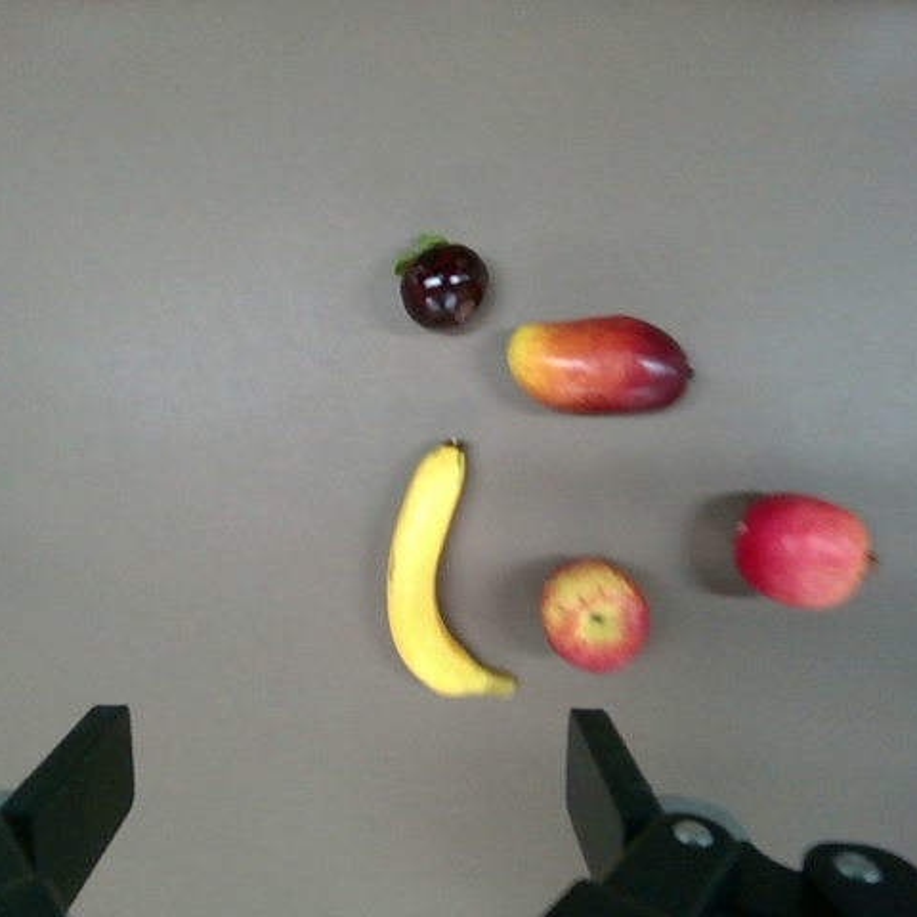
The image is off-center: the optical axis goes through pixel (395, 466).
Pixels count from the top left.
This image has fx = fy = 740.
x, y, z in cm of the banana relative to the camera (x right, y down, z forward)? 2.4, 7.8, 53.3
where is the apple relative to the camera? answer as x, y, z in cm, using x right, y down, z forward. 13.2, 9.6, 48.9
